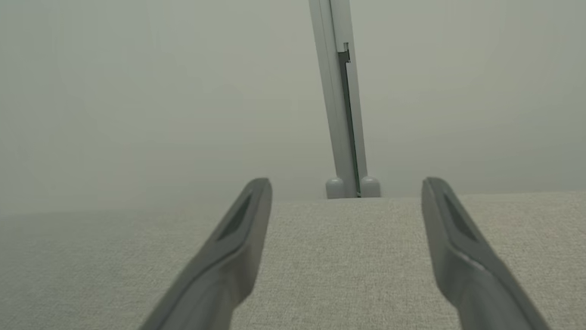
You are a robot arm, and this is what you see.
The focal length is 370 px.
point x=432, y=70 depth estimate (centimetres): 61.0
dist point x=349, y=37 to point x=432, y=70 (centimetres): 15.5
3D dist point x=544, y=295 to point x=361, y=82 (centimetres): 48.8
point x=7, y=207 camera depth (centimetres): 105.3
